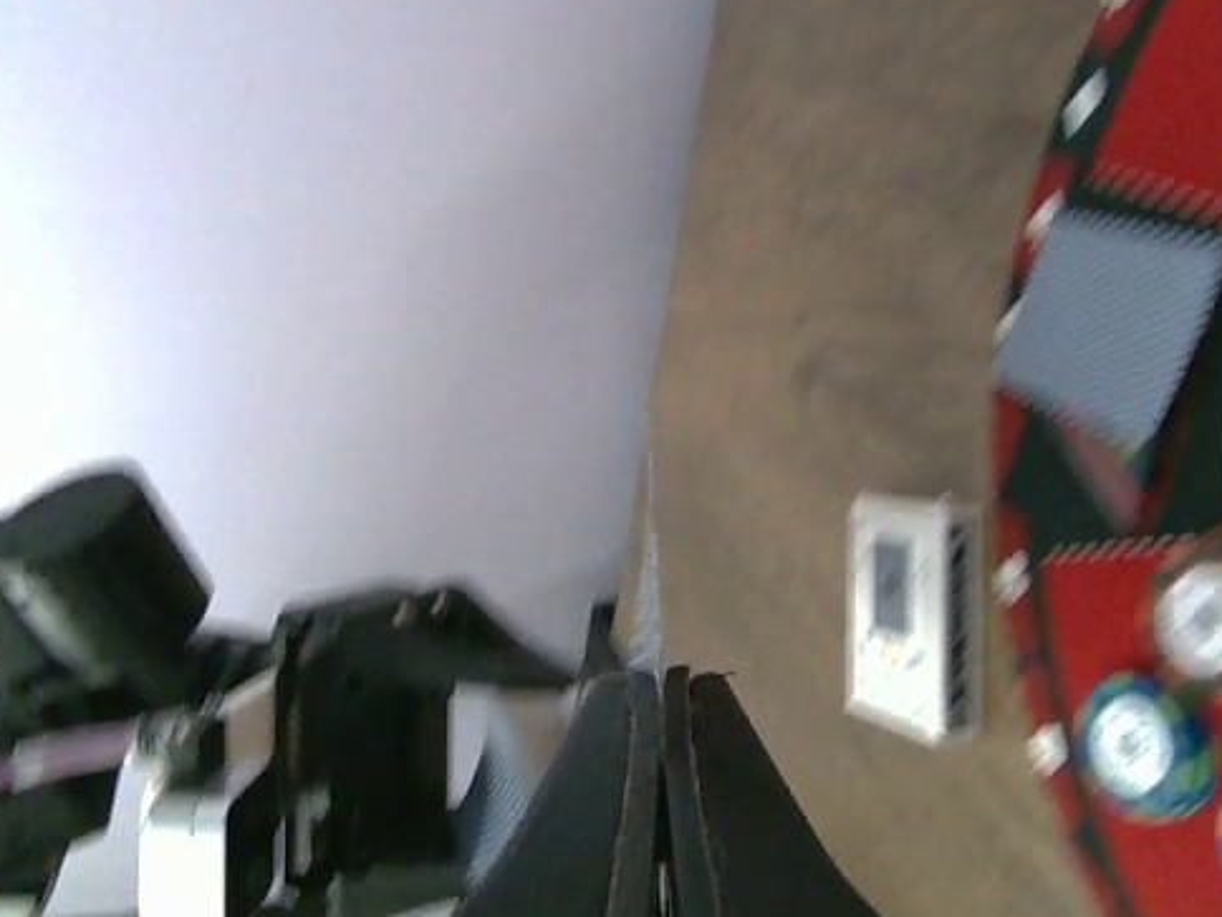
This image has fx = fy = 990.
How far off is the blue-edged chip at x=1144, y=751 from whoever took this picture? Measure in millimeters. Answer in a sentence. The blue-edged chip at x=1144, y=751 has a depth from the camera of 292 mm.
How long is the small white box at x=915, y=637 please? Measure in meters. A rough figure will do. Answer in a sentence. The longest visible dimension of the small white box at x=915, y=637 is 0.09 m.
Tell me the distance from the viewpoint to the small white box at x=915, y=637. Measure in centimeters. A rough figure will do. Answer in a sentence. In this image, the depth of the small white box at x=915, y=637 is roughly 39 cm.
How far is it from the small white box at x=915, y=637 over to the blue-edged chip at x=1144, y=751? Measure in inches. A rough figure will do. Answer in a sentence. The 3D distance between the small white box at x=915, y=637 and the blue-edged chip at x=1144, y=751 comes to 4 in.
